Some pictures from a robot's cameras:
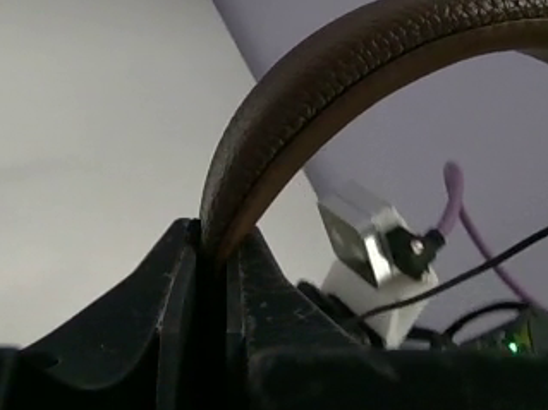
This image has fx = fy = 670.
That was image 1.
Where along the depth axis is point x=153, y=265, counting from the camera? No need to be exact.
114 millimetres
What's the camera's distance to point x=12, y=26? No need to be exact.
597 millimetres
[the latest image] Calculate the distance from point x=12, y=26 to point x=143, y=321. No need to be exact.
583 millimetres
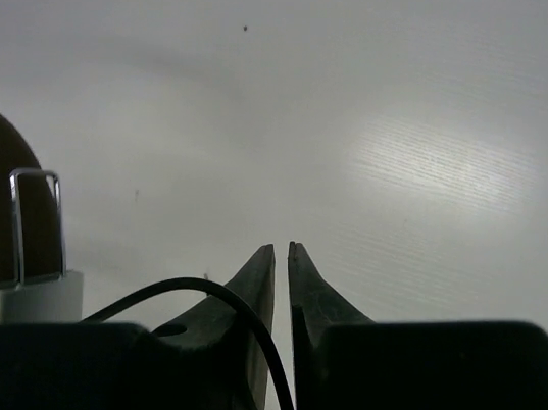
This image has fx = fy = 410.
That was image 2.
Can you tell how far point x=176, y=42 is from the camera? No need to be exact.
400 millimetres
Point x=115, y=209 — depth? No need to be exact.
392 millimetres
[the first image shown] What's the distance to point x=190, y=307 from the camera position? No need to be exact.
103 millimetres
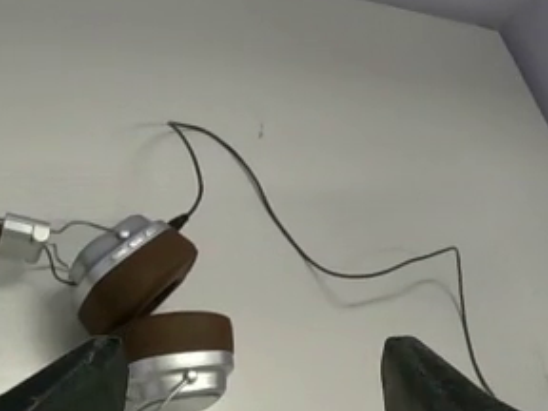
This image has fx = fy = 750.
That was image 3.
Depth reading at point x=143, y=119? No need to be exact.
564 millimetres
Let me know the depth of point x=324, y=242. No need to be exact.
600 millimetres
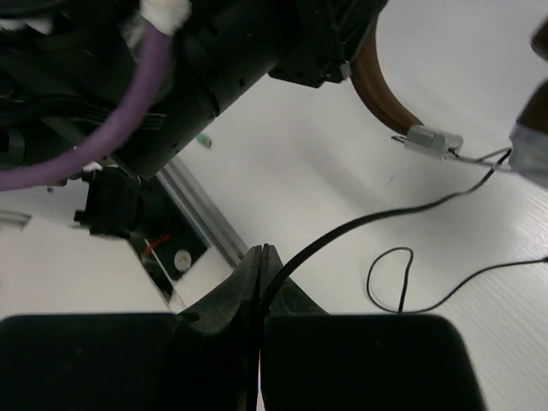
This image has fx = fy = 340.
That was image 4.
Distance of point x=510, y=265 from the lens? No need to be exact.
323 millimetres
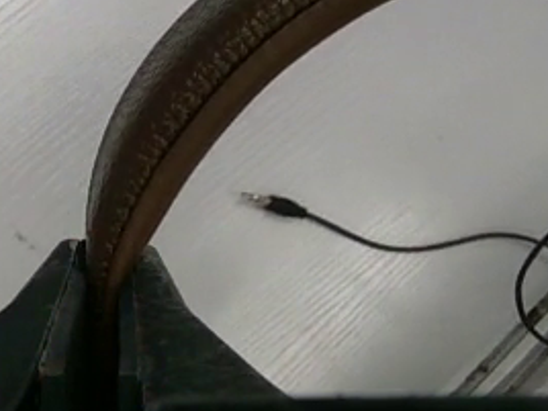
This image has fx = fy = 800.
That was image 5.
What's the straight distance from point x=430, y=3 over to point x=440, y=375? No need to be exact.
188 millimetres
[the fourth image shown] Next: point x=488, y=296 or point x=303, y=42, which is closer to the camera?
Point x=303, y=42
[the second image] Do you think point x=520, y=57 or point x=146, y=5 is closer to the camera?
Point x=520, y=57
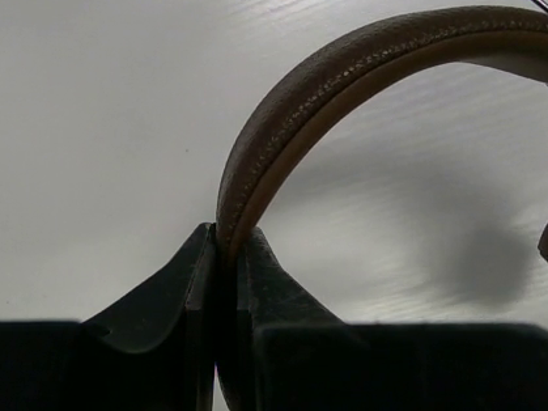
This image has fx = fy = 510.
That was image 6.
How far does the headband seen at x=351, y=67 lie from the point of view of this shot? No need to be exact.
115 millimetres
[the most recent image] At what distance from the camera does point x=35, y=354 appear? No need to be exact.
33 millimetres
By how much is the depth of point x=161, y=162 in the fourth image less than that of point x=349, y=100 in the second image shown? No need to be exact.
211 millimetres
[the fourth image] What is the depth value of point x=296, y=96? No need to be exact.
466 millimetres
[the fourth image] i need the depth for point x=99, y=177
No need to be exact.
389 millimetres
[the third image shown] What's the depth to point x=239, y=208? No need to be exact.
568 millimetres
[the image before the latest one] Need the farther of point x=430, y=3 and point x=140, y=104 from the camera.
Point x=430, y=3
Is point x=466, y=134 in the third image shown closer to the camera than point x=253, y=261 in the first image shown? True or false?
False
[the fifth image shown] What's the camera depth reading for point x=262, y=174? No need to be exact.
387 millimetres
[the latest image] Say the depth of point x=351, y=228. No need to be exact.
264 millimetres
